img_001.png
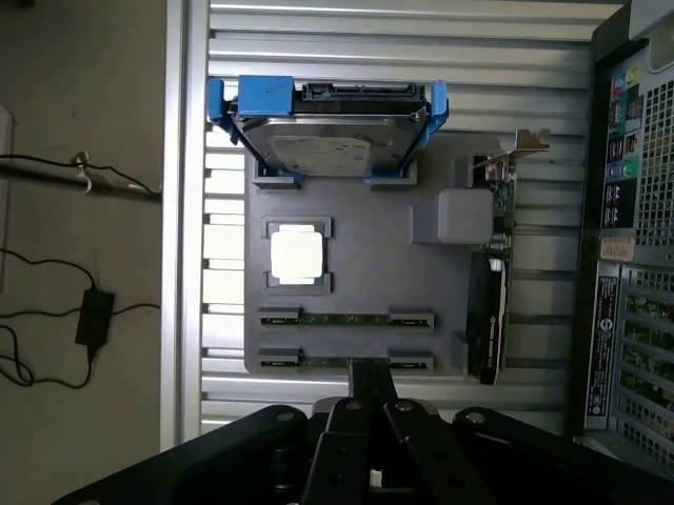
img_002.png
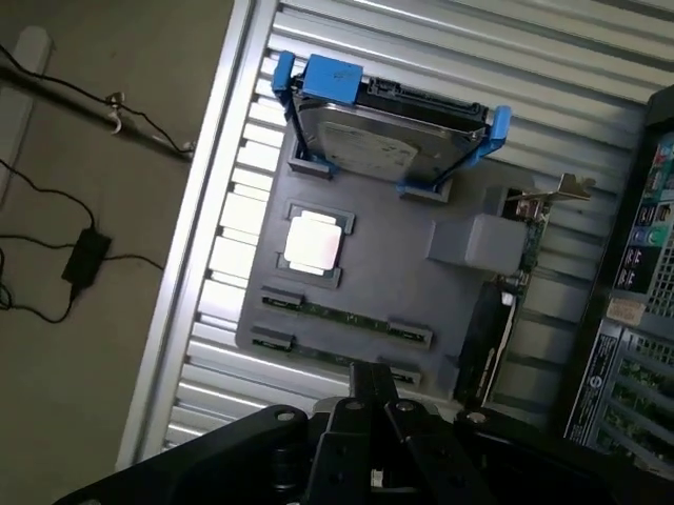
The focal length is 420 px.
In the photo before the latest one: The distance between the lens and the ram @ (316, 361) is 35.9 centimetres.
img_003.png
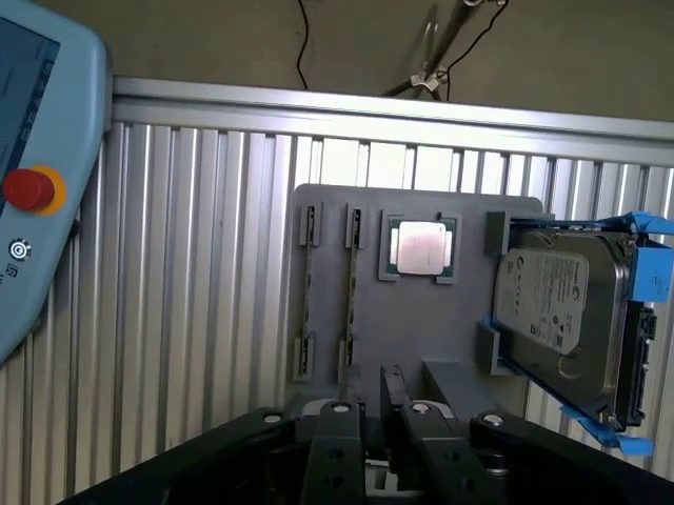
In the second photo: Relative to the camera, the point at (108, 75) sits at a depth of 119.6 centimetres.
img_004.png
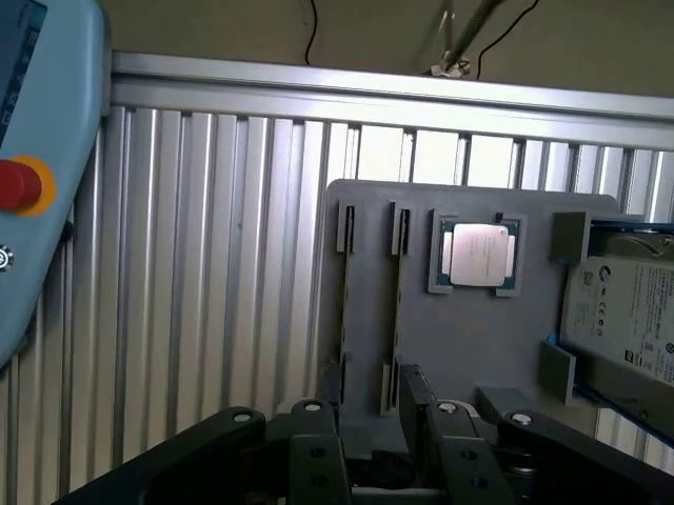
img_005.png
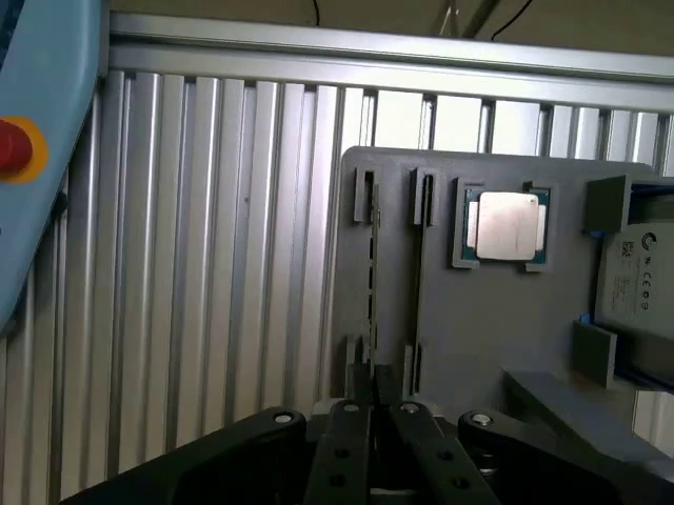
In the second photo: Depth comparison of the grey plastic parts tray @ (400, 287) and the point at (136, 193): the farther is the point at (136, 193).
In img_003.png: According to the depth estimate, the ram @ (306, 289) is 34.6 centimetres from the camera.
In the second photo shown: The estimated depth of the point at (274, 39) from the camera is 35.8 centimetres.
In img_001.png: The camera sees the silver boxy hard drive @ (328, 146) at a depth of 25.1 centimetres.
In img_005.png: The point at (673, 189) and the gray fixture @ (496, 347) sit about 13.4 centimetres from each other.
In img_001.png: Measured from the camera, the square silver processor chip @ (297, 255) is 34.1 centimetres away.
